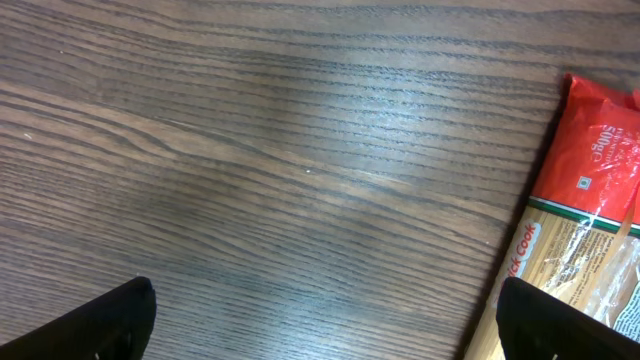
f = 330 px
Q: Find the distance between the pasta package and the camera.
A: 0.166 meters
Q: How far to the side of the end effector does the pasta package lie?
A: 0.131 meters right
